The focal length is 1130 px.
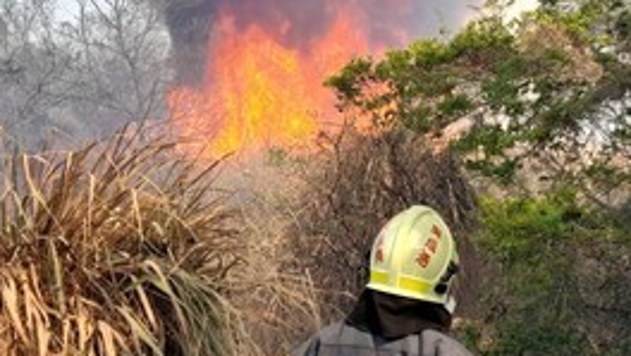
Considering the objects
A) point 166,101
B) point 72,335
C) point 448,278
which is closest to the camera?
point 448,278

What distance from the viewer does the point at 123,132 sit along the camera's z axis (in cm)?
593

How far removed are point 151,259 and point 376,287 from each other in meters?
2.89

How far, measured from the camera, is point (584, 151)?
9009 millimetres

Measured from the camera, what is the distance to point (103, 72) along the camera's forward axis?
39.9 metres

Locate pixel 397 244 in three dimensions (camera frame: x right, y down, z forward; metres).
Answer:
(0.21, 0.17, 2.91)

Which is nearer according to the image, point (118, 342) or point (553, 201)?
point (118, 342)

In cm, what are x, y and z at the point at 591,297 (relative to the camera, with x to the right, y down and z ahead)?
(193, 84, 778)

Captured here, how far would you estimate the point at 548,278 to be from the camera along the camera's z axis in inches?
311

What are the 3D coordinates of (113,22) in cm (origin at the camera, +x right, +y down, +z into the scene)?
(-683, -529, 3912)

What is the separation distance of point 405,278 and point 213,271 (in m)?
3.21

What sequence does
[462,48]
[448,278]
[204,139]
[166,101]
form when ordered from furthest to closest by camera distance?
[166,101] > [462,48] > [204,139] > [448,278]

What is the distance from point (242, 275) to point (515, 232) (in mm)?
2721

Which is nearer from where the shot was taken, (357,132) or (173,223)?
(173,223)

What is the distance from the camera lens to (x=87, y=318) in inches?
209

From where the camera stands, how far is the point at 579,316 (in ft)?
25.5

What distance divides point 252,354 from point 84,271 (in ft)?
3.52

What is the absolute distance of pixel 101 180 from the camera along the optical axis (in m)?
5.90

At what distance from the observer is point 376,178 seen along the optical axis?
431 inches

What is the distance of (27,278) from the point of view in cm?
535

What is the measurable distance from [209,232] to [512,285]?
310 cm

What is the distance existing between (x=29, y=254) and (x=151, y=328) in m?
0.68
